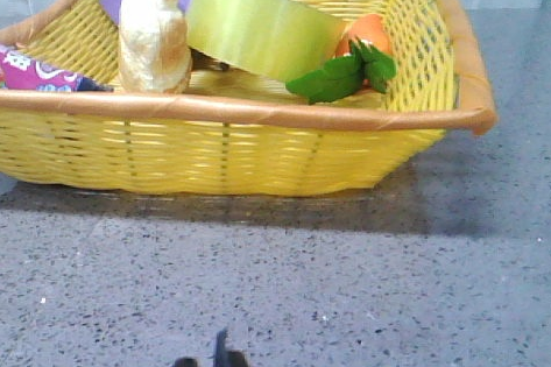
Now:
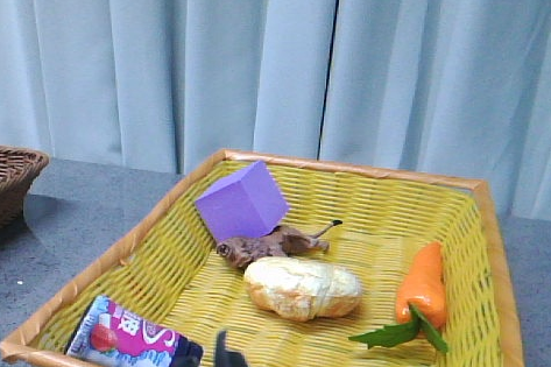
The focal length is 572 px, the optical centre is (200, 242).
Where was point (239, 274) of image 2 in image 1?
hidden
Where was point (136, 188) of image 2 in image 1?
hidden
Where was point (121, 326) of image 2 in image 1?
[7, 61]
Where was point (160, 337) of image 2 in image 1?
[58, 73]
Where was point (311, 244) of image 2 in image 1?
hidden
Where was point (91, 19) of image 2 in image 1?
out of view
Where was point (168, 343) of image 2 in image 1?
[69, 78]
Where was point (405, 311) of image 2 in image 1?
[348, 55]
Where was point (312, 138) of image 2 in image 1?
out of view
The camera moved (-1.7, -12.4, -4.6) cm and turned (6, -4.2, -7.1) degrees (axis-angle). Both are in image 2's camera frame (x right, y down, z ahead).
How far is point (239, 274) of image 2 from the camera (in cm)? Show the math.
Same point in image 1: hidden, so can't triangulate
Depth: about 54.6 cm
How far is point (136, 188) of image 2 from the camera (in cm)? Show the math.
Same point in image 1: hidden, so can't triangulate
Depth: about 76.9 cm
